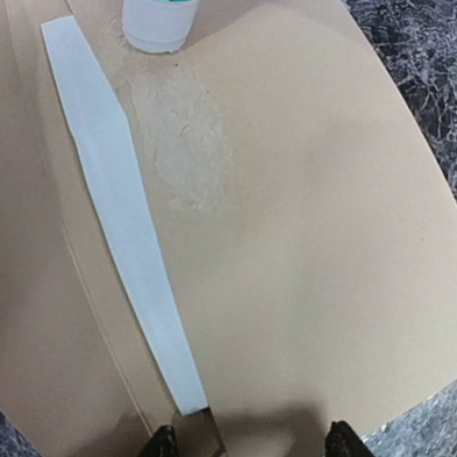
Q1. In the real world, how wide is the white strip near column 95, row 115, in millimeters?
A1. 14 millimeters.

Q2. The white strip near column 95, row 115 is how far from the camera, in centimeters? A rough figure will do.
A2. 11 centimeters.

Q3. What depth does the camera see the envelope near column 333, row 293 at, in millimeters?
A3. 105 millimeters.

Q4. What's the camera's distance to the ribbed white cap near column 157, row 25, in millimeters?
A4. 97 millimeters.

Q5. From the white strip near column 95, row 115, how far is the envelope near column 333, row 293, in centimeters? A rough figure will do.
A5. 8 centimeters.

